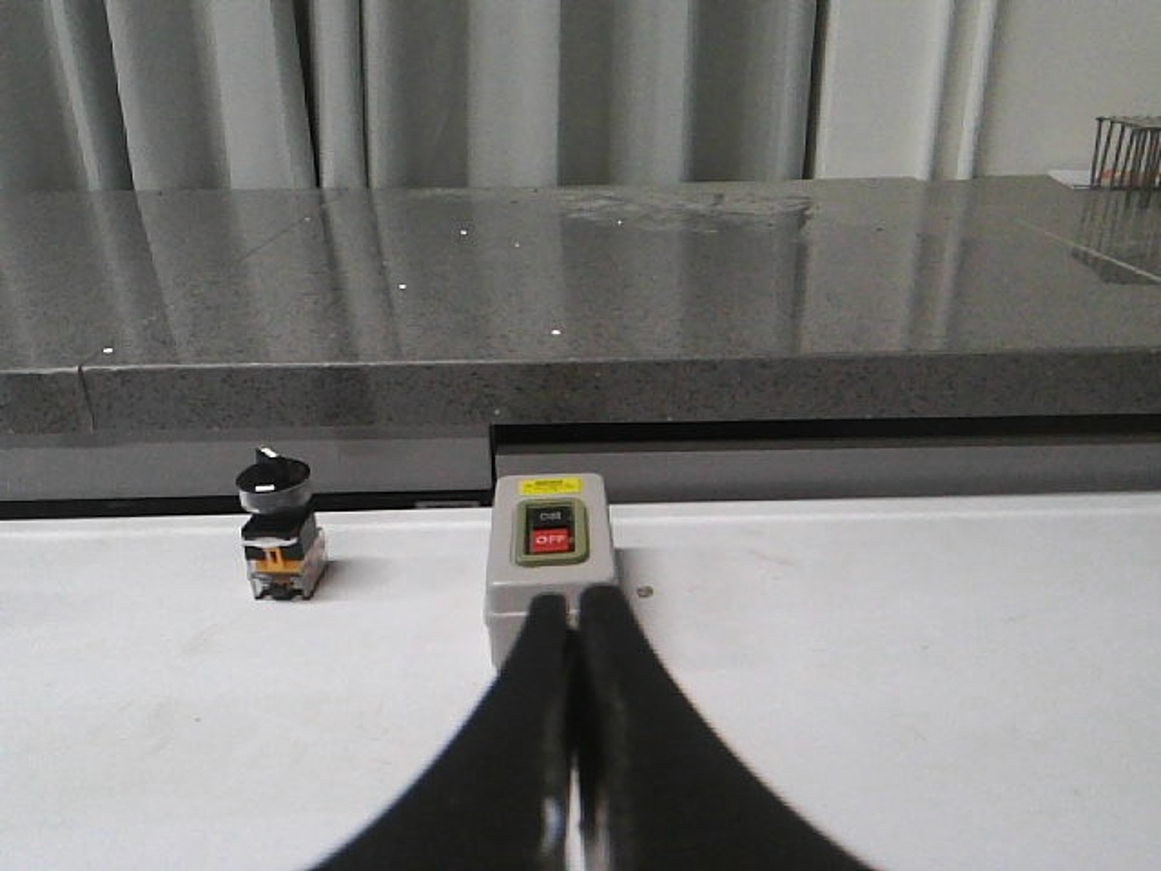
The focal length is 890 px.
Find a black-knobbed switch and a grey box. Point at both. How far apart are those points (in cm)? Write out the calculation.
Black-knobbed switch: pixel (278, 527), depth ≈ 43.4 cm
Grey box: pixel (554, 565), depth ≈ 39.0 cm
Gap across the image ≈ 13.5 cm
Depth gap = 43.4 - 39.0 = 4.4 cm
Distance = sqrt(gap across the image^2 + depth gap^2) = sqrt(13.5^2 + 4.4^2) = 14.2 cm
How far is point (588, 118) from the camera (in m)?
1.081
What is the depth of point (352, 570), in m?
0.476
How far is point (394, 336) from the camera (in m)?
0.538
